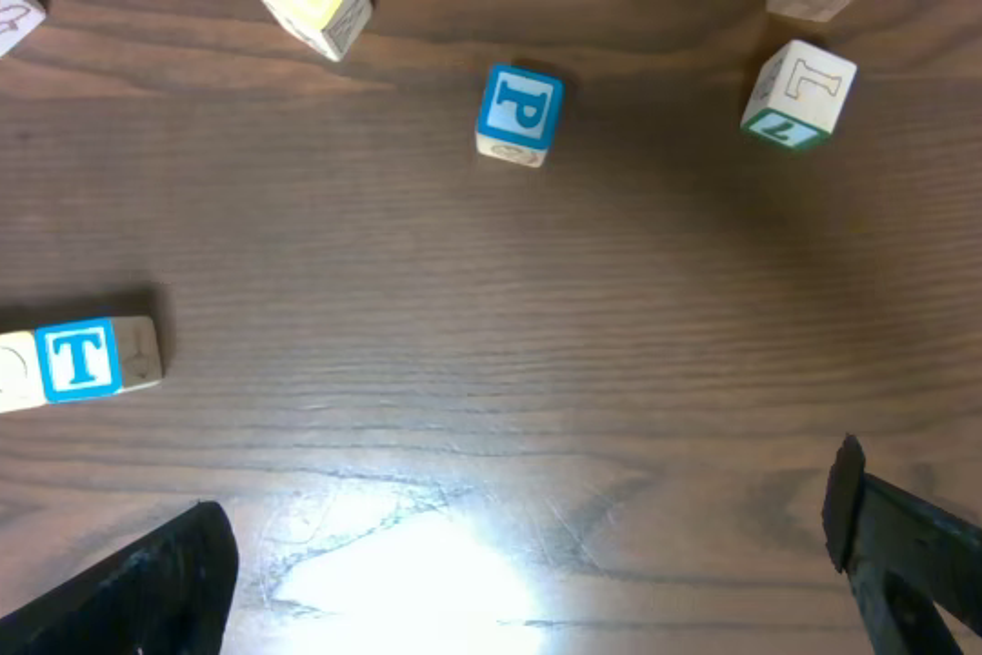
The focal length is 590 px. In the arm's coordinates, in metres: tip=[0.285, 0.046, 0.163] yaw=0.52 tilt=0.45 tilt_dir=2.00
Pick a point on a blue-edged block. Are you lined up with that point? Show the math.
Blue-edged block: at (75, 344)
Spot straight below the gripper: (503, 408)
Error right in the picture ≈ -0.170 m
Error up in the picture ≈ 0.028 m
Picture right, in the arm's axes = (cos(yaw), sin(yaw)) = (cos(0.52), sin(0.52)) = (0.868, 0.497)
Picture up, in the arm's axes = (-sin(yaw), cos(yaw)) = (-0.497, 0.868)
Move = error right × picture right + error up × picture up = -0.170 × (0.868, 0.497) + 0.028 × (-0.497, 0.868) = (-0.161, -0.060) m
Goal = tip + move = (0.285, 0.046) + (-0.161, -0.060) = (0.124, -0.014) m
Distance to move = √((-0.161)² + (-0.060)²) = 0.172 m
Lined up (within 0.02 m)? 0.172 ≥ 0.02, so no
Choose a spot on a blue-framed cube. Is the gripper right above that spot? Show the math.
Blue-framed cube: at (522, 91)
Spot straight below the gripper: (503, 408)
Error right in the picture ≈ 0.005 m
Error up in the picture ≈ 0.131 m
Picture right, in the arm's axes = (cos(yaw), sin(yaw)) = (cos(0.52), sin(0.52)) = (0.868, 0.497)
Picture up, in the arm's axes = (-sin(yaw), cos(yaw)) = (-0.497, 0.868)
Move = error right × picture right + error up × picture up = 0.005 × (0.868, 0.497) + 0.131 × (-0.497, 0.868) = (-0.061, 0.116) m
Goal = tip + move = (0.285, 0.046) + (-0.061, 0.116) = (0.224, 0.162) m
Distance to move = √((-0.061)² + 0.116²) = 0.131 m
Lined up (within 0.02 m)? 0.131 ≥ 0.02, so no
